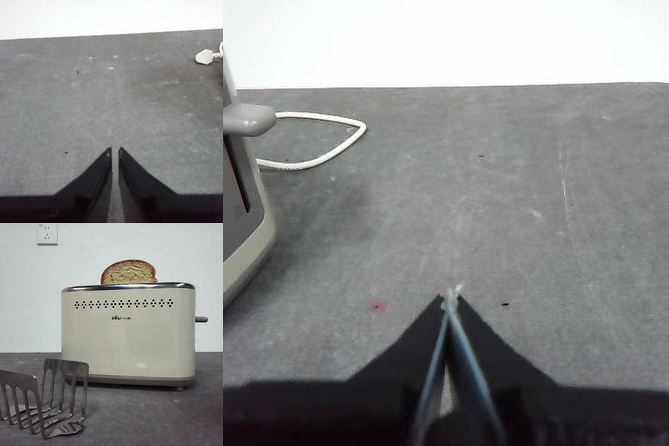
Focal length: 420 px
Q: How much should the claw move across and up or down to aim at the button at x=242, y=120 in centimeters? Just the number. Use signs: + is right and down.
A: [-12.3, -3.9]
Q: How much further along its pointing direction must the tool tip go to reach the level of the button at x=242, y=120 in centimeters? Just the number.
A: 13.4
